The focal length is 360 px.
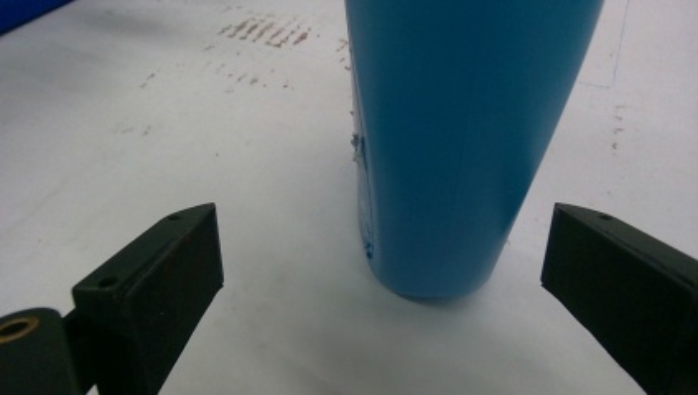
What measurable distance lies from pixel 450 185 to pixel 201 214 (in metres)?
0.056

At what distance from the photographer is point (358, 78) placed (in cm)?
7.2

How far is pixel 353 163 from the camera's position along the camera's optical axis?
0.171 metres

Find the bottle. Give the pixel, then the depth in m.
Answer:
[460,140], 0.068 m

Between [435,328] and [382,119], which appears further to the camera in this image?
[435,328]

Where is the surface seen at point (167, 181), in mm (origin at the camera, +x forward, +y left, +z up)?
(176, 90, 7)

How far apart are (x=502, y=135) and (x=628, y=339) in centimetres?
4.7

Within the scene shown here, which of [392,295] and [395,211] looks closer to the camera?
[395,211]

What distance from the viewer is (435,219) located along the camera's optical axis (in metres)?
0.085

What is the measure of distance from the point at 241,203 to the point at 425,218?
0.102 meters

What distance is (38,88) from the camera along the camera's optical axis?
245 mm

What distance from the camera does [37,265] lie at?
153mm

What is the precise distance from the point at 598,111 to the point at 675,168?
1.69 inches

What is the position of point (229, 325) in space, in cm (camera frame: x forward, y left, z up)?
(12.7, 4.2, -4.6)

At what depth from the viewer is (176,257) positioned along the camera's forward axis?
70mm

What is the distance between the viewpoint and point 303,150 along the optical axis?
17.9cm

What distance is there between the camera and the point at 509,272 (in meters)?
0.128

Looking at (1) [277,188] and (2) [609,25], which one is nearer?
(1) [277,188]
